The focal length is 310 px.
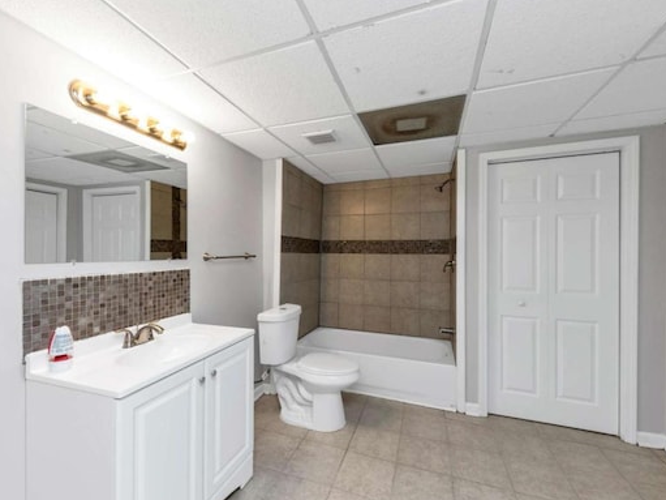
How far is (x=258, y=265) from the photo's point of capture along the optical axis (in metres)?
2.72

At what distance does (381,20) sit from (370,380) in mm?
2535

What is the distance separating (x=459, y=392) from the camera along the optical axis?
247 cm

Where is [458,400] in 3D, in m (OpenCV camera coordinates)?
(0.99, 1.20, 2.49)

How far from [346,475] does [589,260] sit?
220cm

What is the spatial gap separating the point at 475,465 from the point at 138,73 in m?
2.81

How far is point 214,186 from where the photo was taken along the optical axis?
219 centimetres

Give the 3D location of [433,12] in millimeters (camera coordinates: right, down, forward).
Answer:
(356, -845, 1103)

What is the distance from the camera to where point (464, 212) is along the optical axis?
248cm

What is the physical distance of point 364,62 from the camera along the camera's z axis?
1375 millimetres

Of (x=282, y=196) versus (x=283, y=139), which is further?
(x=282, y=196)

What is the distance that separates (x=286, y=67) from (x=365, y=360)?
2.28 metres

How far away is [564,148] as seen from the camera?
7.32 ft

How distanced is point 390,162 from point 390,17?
5.88 ft

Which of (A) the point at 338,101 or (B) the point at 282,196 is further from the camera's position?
(B) the point at 282,196

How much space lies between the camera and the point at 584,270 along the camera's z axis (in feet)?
7.45

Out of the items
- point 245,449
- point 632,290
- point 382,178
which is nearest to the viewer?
point 245,449

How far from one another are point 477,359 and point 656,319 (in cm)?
113

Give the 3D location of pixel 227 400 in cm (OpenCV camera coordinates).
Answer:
(-52, 74, 151)

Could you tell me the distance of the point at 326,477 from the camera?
1.73 m

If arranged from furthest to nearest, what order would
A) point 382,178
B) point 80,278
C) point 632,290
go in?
point 382,178
point 632,290
point 80,278

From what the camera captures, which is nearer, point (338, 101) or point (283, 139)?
point (338, 101)

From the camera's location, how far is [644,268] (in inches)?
82.7
